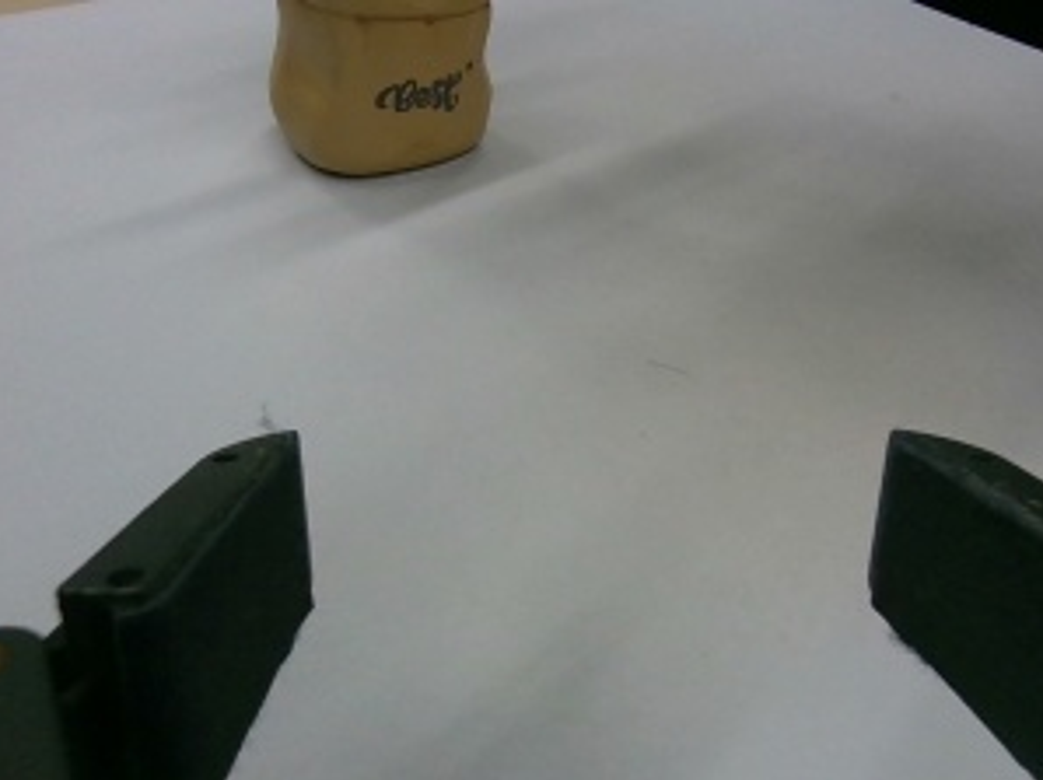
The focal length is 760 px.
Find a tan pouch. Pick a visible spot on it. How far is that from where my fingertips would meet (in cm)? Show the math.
Where the fingertips would meet: pixel (596, 470), depth ≈ 11.4 cm
Tan pouch: pixel (379, 82), depth ≈ 26.2 cm
Forward = object depth - fingertip depth = 26.2 - 11.4 = 14.8 cm
Right of the fingertips ≈ -6.2 cm
Down from the fingertips ≈ -12.5 cm
Total distance = sqrt(forward^2 + right^2 + down^2) = sqrt(14.8^2 + (-6.2)^2 + (-12.5)^2) = 20.3 cm
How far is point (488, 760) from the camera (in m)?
0.153
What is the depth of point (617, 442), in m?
0.216
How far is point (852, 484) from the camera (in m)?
0.215
